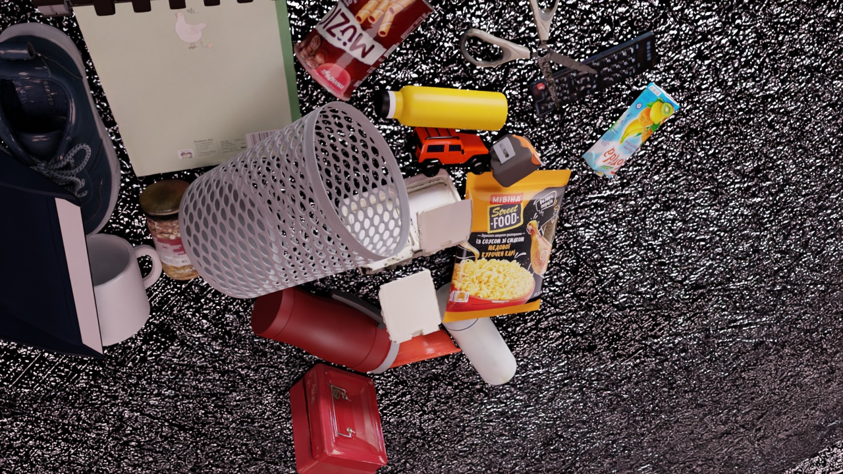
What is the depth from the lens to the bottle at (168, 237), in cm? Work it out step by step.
Opposite edges: (165, 179), (176, 280)
True span across the line of sight ≈ 11.3 cm
Span in pixels = sqrt((176 - 165)^2 + (280 - 179)^2) = 102 px
Focal length ≈ 600 px
Distance = focal length * true span / span in pixels = 600 * 11.3 / 102 = 66.5 cm
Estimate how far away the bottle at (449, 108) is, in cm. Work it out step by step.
Opposite edges: (375, 103), (507, 110)
True span across the line of sight ≈ 14.6 cm
Span in pixels = sqrt((507 - 375)^2 + (110 - 103)^2) = 132 px
Distance = focal length * true span / span in pixels = 600 * 14.6 / 132 = 66.4 cm
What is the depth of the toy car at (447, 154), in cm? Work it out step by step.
Opposite edges: (404, 147), (487, 148)
True span across the line of sight ≈ 9.6 cm
Span in pixels = sqrt((487 - 404)^2 + (148 - 147)^2) = 83 px
Distance = focal length * true span / span in pixels = 600 * 9.6 / 83 = 69.4 cm
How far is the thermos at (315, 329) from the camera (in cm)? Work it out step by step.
Opposite edges: (255, 301), (397, 352)
True span across the line of sight ≈ 20.8 cm
Span in pixels = sqrt((397 - 255)^2 + (352 - 301)^2) = 151 px
Distance = focal length * true span / span in pixels = 600 * 20.8 / 151 = 82.6 cm
